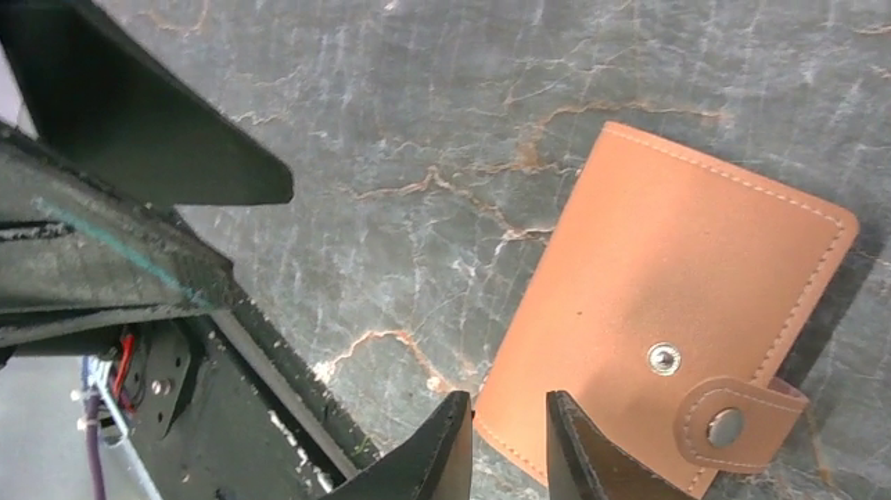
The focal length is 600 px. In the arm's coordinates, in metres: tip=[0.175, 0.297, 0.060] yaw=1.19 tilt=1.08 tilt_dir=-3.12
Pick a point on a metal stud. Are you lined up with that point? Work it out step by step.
Metal stud: at (664, 360)
Going straight down, the gripper lands at: (604, 395)
Error right in the image ≈ 0.027 m
Error up in the image ≈ 0.010 m
Image right, in the arm's axes = (cos(yaw), sin(yaw)) = (cos(1.19), sin(1.19)) = (0.372, 0.928)
Image up, in the arm's axes = (-sin(yaw), cos(yaw)) = (-0.928, 0.372)
Move = error right · image right + error up · image up = 0.027 · (0.372, 0.928) + 0.010 · (-0.928, 0.372) = (0.001, 0.029) m
Target = tip + move = (0.175, 0.297) + (0.001, 0.029) = (0.176, 0.326) m
Distance to move = √(0.001² + 0.029²) = 0.029 m
Lined up (within 0.02 m)? 0.029 ≥ 0.02, so no
